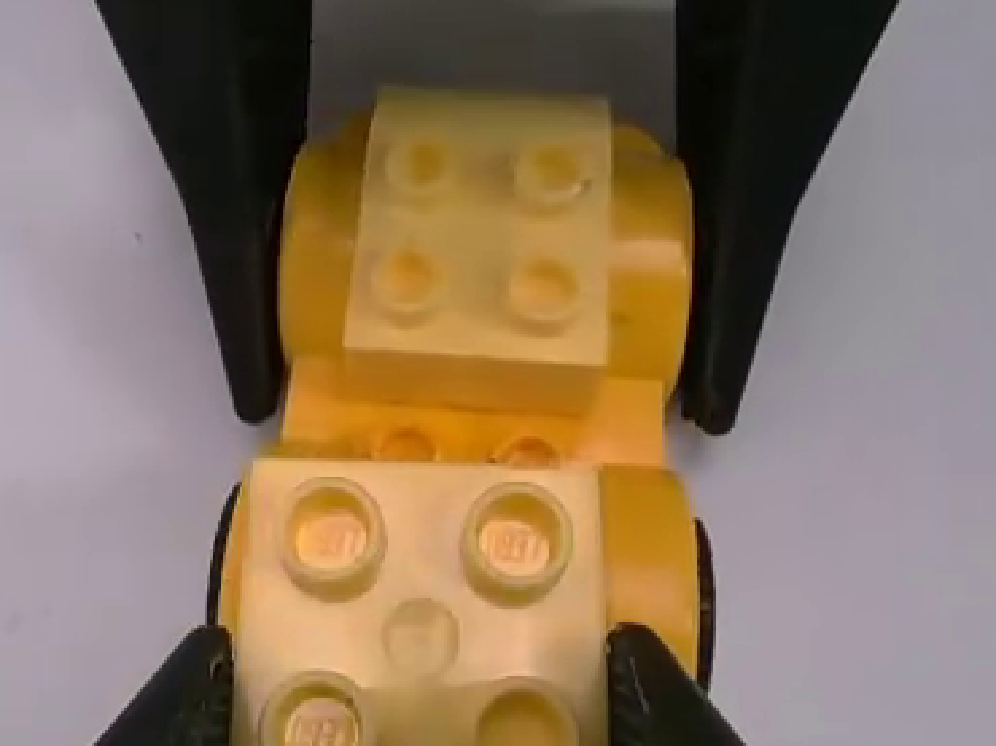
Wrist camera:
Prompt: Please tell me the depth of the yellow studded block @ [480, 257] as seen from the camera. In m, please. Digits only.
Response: 0.129

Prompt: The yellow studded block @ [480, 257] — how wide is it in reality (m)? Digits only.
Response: 0.031

